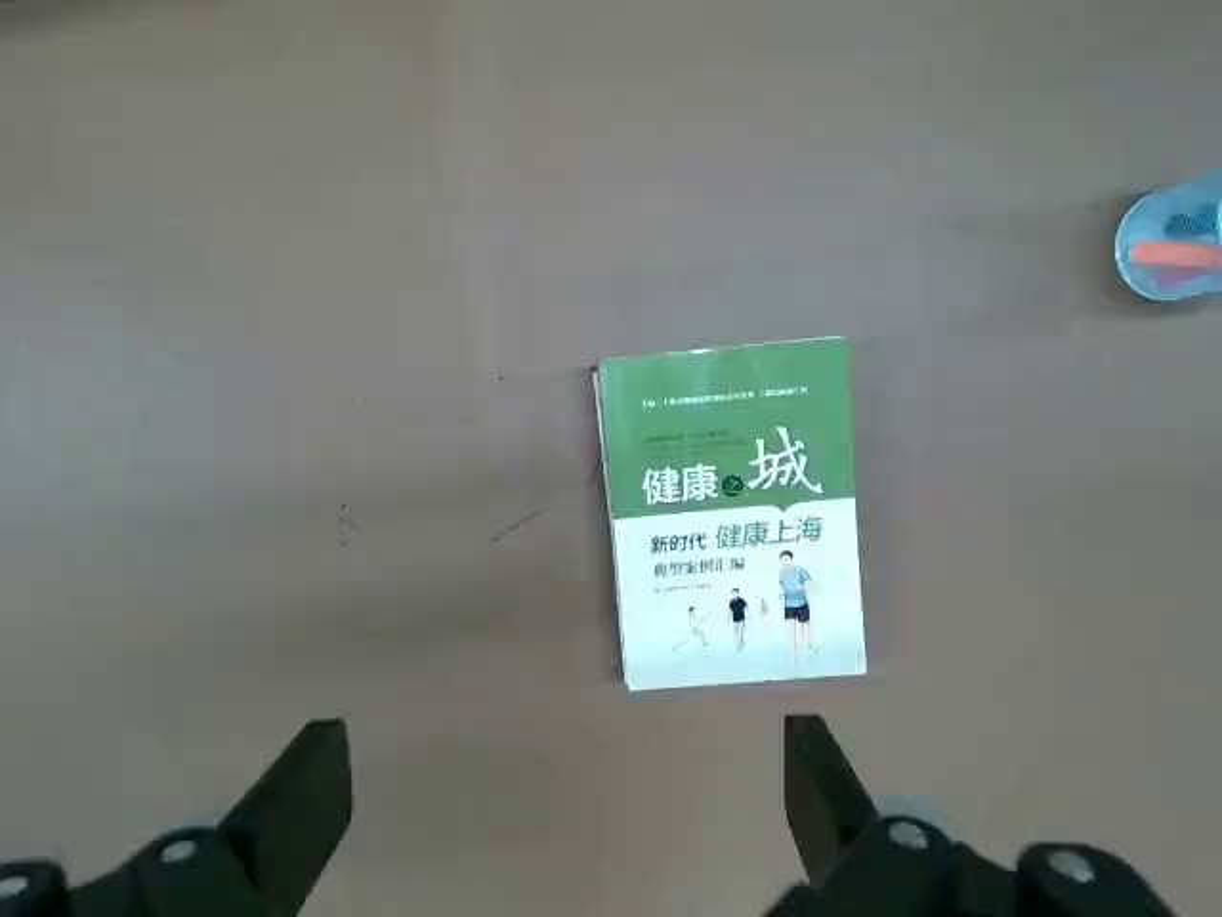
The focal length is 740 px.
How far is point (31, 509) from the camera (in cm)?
56.1
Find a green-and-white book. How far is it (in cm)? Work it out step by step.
Location: (728, 512)
Endpoints: (720, 348), (749, 683)
Span in pixels = sqrt((749 - 720)^2 + (683 - 348)^2) = 336 px
Actual span ≈ 24.0 cm
Distance from the camera = focal length * actual span / span in pixels = 740 * 24.0 / 336 = 52.9 cm
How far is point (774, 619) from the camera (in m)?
0.529
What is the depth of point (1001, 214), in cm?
54.6
